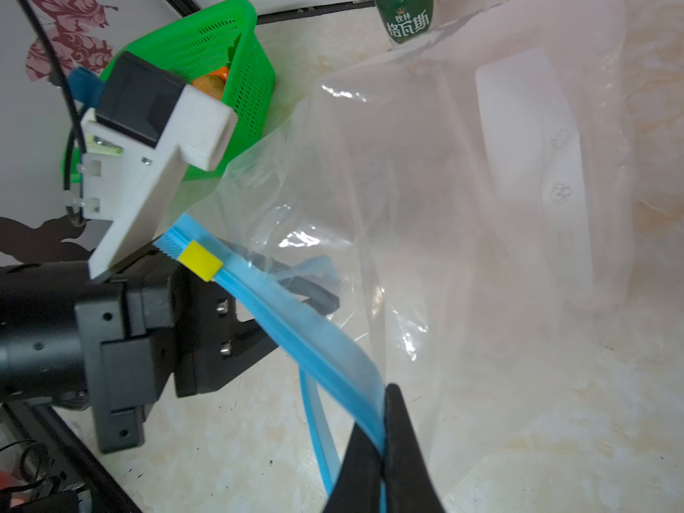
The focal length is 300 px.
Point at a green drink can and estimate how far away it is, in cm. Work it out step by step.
Location: (407, 10)
Opposite edges: (376, 8), (435, 8)
Size in the image = 435 - 376 = 59 px
True size ≈ 6.1 cm
Distance from the camera = focal length × true size / size in the image = 300 × 6.1 / 59 = 31.0 cm
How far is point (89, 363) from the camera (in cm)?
11.3
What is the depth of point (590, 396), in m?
0.23
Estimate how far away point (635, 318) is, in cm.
23.8
